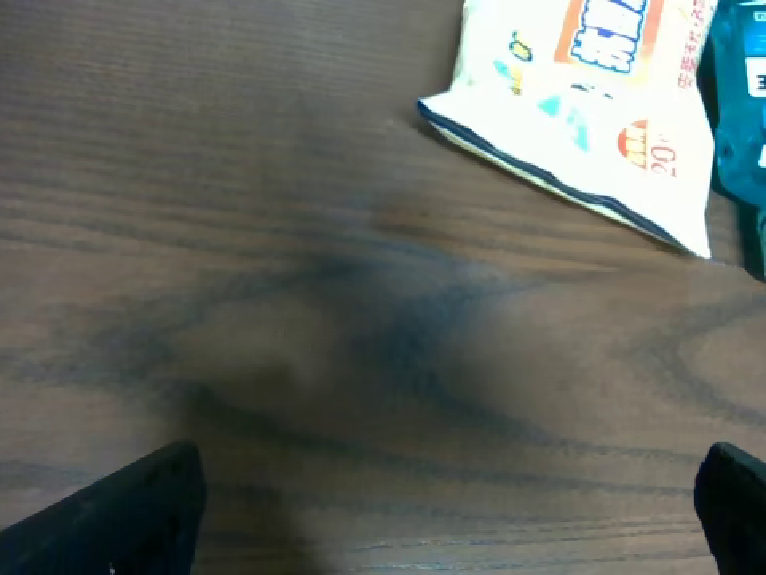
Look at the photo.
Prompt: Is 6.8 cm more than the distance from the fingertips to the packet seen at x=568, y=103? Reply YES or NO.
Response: NO

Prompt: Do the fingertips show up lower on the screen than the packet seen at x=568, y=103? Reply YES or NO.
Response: YES

